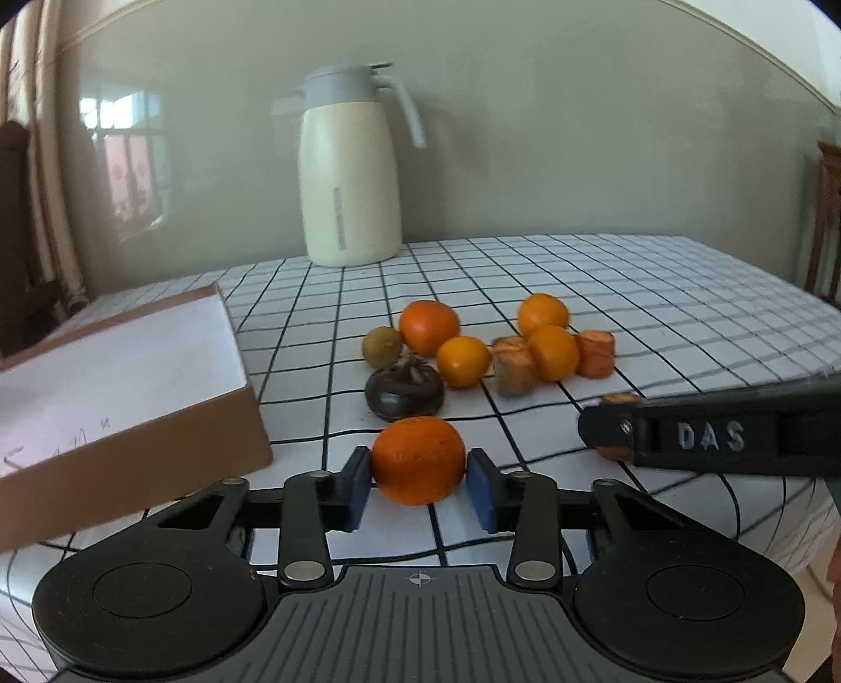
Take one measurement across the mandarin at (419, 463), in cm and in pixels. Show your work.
Actual span ≈ 3.4 cm
Edges: (411, 418), (427, 504)
Span in pixels = √((427 − 411)² + (504 − 418)²) = 87 px
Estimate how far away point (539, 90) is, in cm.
52.3
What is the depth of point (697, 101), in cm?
53.3
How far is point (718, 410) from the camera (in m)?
0.074
